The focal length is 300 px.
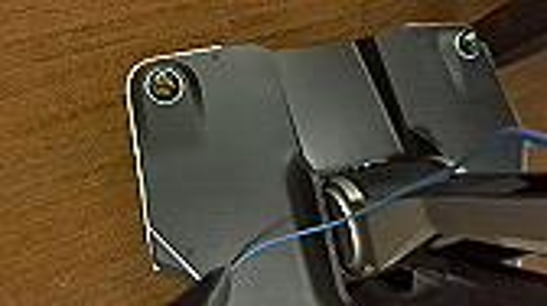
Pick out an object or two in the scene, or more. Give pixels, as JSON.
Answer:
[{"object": "thin blue wire", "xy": [310, 229]}, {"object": "jointed bar", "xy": [457, 183]}]

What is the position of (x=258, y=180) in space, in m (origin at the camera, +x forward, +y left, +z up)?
(0.424, 0.021, -0.040)

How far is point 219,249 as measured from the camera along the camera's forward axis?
394mm

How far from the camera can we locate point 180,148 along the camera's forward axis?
1.375 ft

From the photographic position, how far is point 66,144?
65.4 cm

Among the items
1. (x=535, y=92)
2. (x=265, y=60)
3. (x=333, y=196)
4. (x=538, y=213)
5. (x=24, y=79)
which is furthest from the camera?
(x=535, y=92)

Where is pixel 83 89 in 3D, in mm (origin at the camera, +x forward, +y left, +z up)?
(686, 442, 148)

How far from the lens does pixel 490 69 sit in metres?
0.563

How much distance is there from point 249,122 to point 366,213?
8.44 inches

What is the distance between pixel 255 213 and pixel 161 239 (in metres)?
0.129

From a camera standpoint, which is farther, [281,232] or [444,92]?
[444,92]

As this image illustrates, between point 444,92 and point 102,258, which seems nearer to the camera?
point 444,92

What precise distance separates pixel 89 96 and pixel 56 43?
5.31 inches

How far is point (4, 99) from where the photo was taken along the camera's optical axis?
2.006 feet

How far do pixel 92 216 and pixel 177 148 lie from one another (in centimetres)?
39.1

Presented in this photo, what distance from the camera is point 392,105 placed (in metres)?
0.517

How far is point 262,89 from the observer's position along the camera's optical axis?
1.514ft

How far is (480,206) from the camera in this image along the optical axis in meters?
0.235
